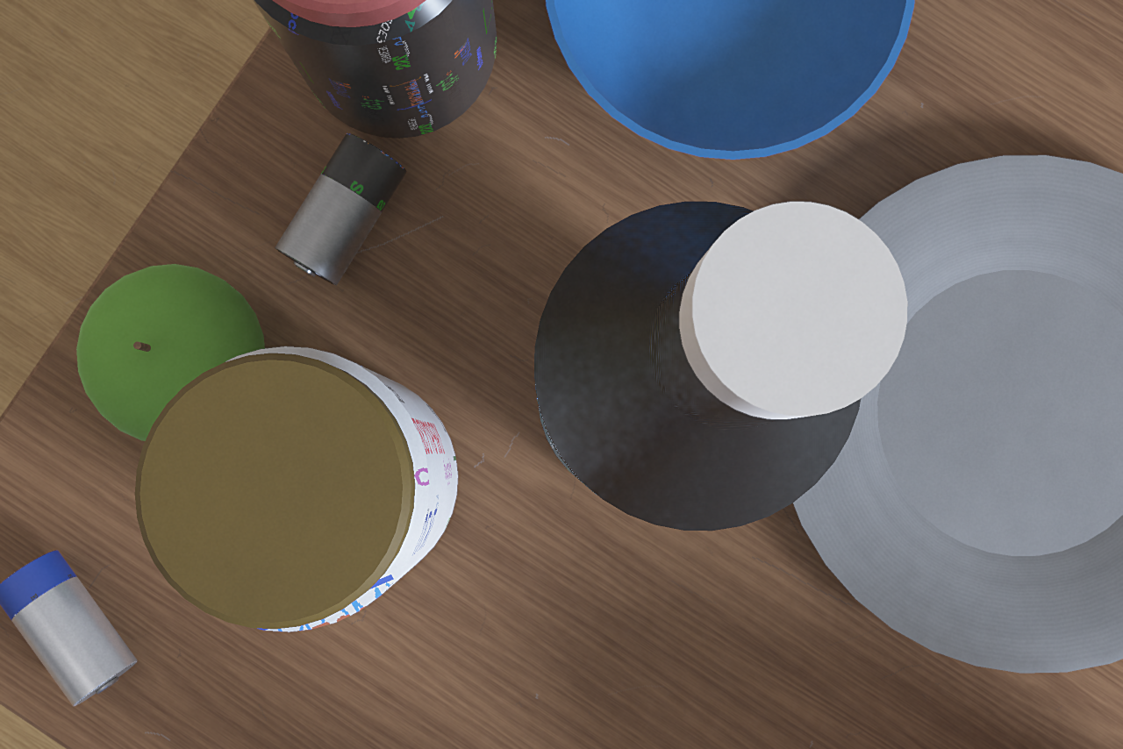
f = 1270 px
The jar at (292, 488) and the bottle at (730, 344): distance?
Answer:
around 18.6 cm
The battery at (65, 627) and the surface at (796, 250): distance?
Answer:
around 35.4 cm
The surface at (989, 116) and the surface at (343, 44): distance?
Answer:
around 25.6 cm
The surface at (838, 570) and the surface at (425, 47): distance?
Answer:
around 23.2 cm
The surface at (93, 339) and the surface at (307, 344): distance?
Answer:
around 8.1 cm
Estimate depth: the jar at (292, 488).
Answer:
around 33.2 cm
Camera-to-battery at (65, 627) range?
Answer:
around 44.4 cm
